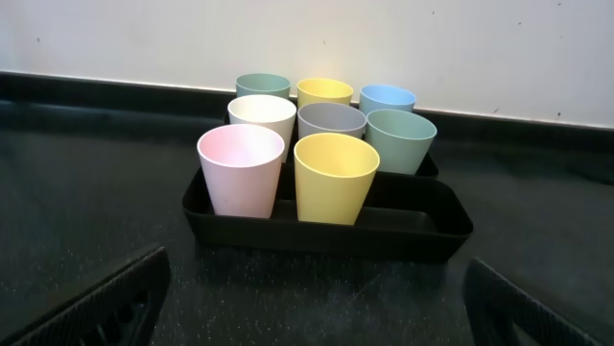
- If the picture were gradually cropped from its right side, which of the yellow cup @ column 336, row 159 or the pink cup @ column 240, row 148 would survive longer?
1: the pink cup 2: the yellow cup
- 1
- If the arm must approach the pink cup @ column 240, row 148 from the side without crossing over the yellow cup @ column 336, row 159 in the image, should it come from the right or left?
1: right 2: left
- 2
